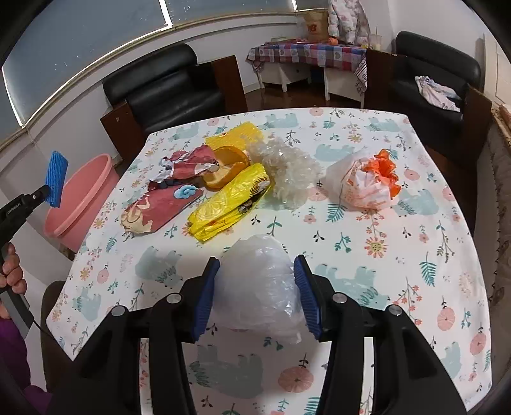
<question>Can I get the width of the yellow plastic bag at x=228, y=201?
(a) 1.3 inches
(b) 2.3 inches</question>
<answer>a</answer>
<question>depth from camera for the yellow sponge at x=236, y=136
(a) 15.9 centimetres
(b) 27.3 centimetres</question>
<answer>b</answer>
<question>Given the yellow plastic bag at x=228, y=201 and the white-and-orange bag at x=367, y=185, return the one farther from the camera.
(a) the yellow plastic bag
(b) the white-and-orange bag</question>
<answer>a</answer>
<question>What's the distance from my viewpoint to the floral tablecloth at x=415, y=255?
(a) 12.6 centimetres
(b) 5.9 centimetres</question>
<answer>a</answer>
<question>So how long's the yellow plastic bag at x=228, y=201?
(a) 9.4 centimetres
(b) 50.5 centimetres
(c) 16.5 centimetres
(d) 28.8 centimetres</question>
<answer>a</answer>
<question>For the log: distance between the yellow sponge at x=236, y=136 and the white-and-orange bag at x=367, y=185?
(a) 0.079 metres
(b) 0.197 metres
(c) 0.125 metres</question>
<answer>b</answer>
